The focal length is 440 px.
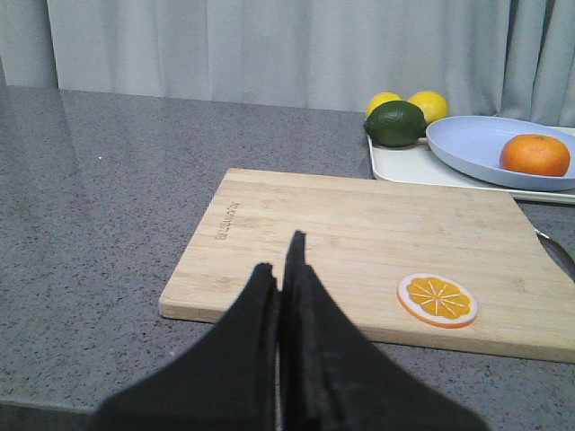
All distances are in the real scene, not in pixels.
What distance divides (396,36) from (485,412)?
62.6 centimetres

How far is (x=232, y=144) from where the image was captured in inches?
25.56

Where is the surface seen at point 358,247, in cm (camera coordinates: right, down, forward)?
(6.3, 4.7, 39.9)

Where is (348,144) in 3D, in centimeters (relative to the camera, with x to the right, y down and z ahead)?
(9.1, -7.8, 67.0)

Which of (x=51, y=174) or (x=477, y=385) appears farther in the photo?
(x=51, y=174)

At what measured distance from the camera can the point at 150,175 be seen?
21.48 inches

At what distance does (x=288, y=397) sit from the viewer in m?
0.093

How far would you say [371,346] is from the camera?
0.080 meters

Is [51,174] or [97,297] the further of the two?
[51,174]

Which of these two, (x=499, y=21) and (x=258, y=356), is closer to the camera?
(x=258, y=356)

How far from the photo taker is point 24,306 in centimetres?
33.7

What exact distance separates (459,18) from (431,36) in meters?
0.049

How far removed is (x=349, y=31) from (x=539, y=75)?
1.088 ft

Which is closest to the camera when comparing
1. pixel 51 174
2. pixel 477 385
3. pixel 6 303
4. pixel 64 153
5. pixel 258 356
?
pixel 258 356

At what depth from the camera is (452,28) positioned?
736 mm

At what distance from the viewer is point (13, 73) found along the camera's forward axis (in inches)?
33.12

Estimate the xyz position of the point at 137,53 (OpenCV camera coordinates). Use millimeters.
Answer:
(-272, -258, 804)

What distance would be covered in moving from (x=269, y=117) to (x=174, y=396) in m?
0.725

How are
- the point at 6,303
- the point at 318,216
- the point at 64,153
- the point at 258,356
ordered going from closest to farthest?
the point at 258,356
the point at 6,303
the point at 318,216
the point at 64,153

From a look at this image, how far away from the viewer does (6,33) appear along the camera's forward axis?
0.804 meters

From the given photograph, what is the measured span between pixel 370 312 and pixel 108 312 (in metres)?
0.197

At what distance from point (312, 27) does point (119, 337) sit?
609 mm

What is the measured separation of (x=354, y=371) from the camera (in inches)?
2.77
